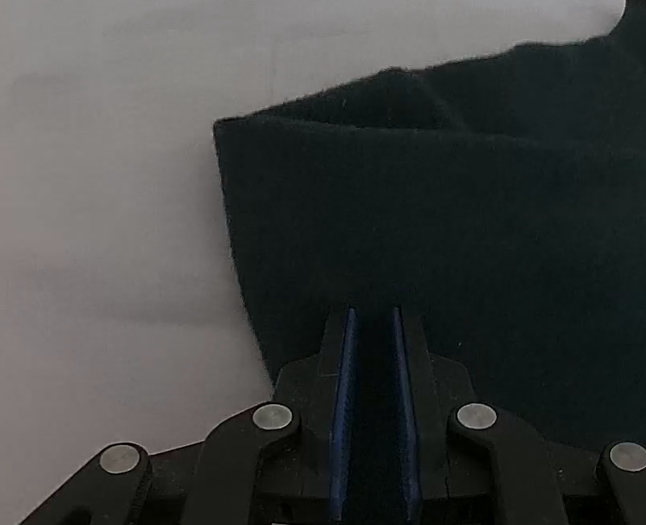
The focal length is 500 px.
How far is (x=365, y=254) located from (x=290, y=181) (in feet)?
0.118

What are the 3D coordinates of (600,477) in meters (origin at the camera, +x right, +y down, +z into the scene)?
(0.042, 0.035, 0.064)

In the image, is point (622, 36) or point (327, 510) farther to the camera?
point (622, 36)

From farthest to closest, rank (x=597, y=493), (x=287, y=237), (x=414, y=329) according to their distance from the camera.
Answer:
1. (x=287, y=237)
2. (x=414, y=329)
3. (x=597, y=493)

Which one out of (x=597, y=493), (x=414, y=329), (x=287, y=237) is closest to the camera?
(x=597, y=493)

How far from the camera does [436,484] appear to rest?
6.9 cm

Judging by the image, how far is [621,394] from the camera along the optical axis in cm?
12.5

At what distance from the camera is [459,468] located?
0.072 m

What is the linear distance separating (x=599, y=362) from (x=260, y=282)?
104 millimetres

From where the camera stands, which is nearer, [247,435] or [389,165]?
[247,435]

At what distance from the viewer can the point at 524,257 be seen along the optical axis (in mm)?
144

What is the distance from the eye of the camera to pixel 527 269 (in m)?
0.142

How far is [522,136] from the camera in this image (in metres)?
0.170

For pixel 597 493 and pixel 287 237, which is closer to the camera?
pixel 597 493

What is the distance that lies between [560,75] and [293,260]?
14.3 centimetres

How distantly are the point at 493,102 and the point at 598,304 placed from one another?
9.0cm

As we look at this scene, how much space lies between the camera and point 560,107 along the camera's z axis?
0.179 metres

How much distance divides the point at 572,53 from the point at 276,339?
18.4 cm

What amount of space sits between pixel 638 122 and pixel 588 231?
7.6cm

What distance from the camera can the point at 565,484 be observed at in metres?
0.066

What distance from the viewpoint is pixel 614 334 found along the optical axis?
0.434 feet

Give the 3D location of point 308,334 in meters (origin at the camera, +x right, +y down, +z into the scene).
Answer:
(-0.004, 0.021, 0.142)

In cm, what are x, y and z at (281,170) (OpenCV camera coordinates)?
(-1.4, -3.0, 16.3)
